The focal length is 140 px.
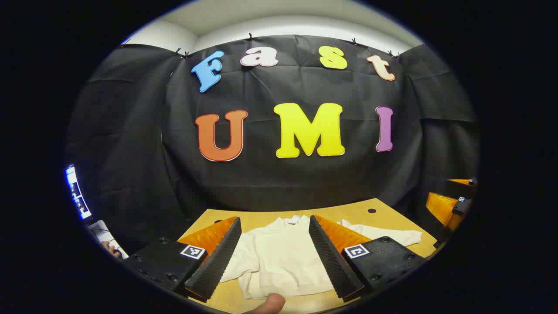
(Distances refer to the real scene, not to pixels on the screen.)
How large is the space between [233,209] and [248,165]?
30.2 centimetres

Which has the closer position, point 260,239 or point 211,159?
point 260,239

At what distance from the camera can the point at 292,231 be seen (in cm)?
50.1

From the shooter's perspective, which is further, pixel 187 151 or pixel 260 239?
pixel 187 151

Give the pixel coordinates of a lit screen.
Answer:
(76, 192)

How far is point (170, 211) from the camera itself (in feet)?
2.140

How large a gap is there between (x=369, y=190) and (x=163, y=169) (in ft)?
4.054

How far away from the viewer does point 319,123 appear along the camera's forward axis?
0.598 meters

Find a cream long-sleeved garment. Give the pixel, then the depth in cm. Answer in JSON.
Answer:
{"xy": [279, 257], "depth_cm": 34.2}

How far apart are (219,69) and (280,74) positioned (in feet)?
1.167

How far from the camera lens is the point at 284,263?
0.311 m

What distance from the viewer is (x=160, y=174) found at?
0.616m

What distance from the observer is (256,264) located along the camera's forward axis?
0.990 feet

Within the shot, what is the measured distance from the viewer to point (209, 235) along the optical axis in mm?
91

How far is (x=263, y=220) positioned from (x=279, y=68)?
0.880m

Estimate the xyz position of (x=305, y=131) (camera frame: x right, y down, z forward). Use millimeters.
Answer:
(125, -144, 606)

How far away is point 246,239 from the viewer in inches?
17.71

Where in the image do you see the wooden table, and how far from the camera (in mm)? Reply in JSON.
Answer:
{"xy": [348, 209], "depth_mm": 659}

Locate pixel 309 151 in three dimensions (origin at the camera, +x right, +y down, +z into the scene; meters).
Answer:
(0.144, -0.042, 0.619)
